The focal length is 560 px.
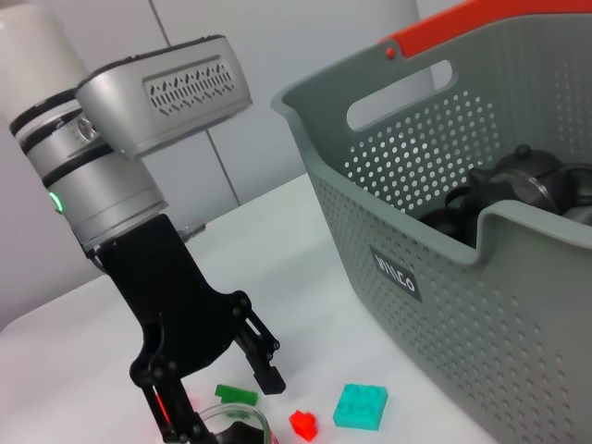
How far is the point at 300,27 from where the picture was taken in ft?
2.453

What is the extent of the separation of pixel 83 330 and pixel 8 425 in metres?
0.128

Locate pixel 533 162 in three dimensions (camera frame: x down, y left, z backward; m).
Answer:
(-0.057, -0.210, -0.513)

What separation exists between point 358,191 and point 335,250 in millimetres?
259

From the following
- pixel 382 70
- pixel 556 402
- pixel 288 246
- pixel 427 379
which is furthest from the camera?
pixel 288 246

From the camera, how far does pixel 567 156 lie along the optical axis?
0.534m

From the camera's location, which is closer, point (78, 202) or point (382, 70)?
point (78, 202)

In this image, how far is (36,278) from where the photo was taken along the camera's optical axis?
2.389 ft

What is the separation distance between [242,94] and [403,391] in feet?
0.783

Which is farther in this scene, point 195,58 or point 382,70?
point 382,70

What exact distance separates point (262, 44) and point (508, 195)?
391mm

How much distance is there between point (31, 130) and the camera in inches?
12.42

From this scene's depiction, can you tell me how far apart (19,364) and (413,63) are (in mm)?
518

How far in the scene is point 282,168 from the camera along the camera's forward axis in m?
0.815

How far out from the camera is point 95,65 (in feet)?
2.184

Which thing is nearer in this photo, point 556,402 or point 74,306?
point 556,402

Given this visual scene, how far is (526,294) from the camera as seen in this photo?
23.1 centimetres

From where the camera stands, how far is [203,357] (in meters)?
0.348

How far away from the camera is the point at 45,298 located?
2.436ft

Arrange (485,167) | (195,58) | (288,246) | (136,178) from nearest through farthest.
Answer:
(195,58)
(136,178)
(485,167)
(288,246)

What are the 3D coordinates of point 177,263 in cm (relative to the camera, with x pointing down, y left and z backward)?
(2.3, 7.6, -34.3)

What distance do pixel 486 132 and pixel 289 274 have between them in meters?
0.243

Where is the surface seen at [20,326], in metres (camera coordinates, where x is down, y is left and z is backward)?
(0.124, 0.345, -0.695)
